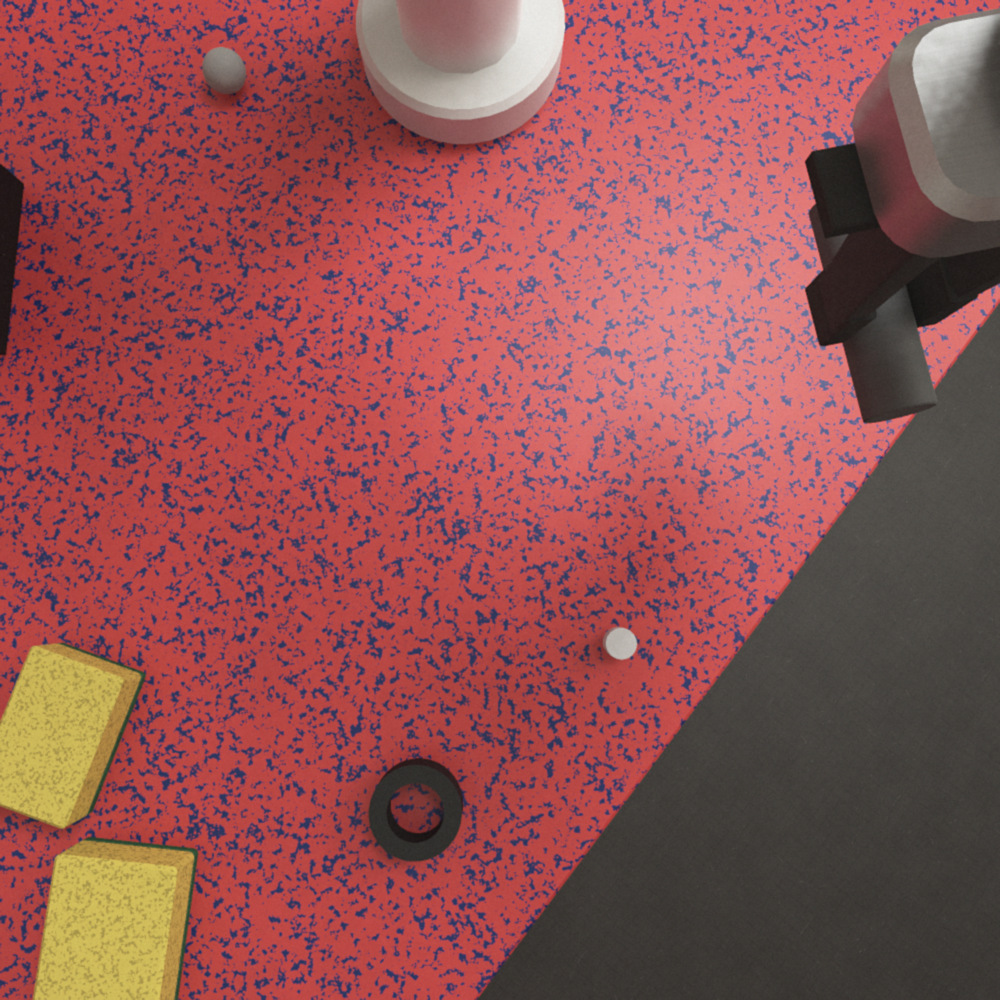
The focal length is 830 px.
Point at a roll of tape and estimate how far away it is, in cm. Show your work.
Position in the image: (403, 838)
Endpoints: (416, 758), (416, 861)
Size in the image = 861 − 758 = 103 px
Actual size ≈ 5.5 cm
Depth = focal length × actual size ÷ size in the image = 830 × 5.5 ÷ 103 = 44.3 cm
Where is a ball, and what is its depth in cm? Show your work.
Position in the image: (224, 70)
Endpoints: (203, 70), (245, 70)
Size in the image = 245 − 203 = 42 px
Actual size ≈ 2.5 cm
Depth = focal length × actual size ÷ size in the image = 830 × 2.5 ÷ 42 = 49.4 cm
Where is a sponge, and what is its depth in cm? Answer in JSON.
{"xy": [63, 731], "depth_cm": 45.0}
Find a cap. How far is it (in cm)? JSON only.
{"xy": [619, 643], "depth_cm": 47.5}
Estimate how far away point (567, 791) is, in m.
0.479
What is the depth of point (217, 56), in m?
0.500
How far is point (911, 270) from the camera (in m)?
0.245
